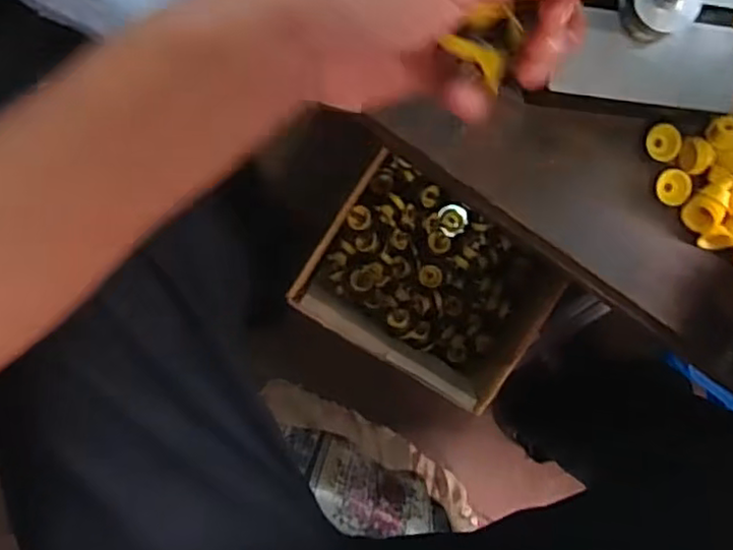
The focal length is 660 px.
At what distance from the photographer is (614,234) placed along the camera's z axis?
0.446 meters

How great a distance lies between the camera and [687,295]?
18.01 inches

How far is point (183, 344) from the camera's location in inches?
15.45

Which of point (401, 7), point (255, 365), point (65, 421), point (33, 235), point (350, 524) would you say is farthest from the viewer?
point (255, 365)

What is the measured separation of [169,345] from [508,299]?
0.437 meters

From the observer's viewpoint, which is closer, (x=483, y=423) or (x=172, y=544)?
(x=172, y=544)

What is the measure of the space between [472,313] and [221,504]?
403 millimetres

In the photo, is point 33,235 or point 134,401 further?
point 134,401

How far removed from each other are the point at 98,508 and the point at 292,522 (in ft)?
0.378

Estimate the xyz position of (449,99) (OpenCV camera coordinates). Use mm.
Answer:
(32, -68, 254)

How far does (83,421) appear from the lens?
1.219 feet

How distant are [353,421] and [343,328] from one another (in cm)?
17.9

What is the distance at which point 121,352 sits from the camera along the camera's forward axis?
0.374m

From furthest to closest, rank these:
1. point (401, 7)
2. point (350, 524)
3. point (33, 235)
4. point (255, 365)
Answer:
1. point (255, 365)
2. point (350, 524)
3. point (33, 235)
4. point (401, 7)

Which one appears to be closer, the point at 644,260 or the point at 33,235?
the point at 33,235

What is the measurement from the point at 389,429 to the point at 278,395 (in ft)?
0.550

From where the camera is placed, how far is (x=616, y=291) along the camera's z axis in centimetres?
46.0

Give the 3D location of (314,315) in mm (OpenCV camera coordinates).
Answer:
(-50, 40, 663)

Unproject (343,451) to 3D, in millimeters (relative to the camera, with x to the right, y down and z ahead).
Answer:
(-22, 172, 645)

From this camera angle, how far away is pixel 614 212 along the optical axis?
0.443 metres

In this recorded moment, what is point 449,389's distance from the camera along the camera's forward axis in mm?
685

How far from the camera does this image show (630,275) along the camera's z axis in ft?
1.481

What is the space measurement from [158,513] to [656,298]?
0.352m
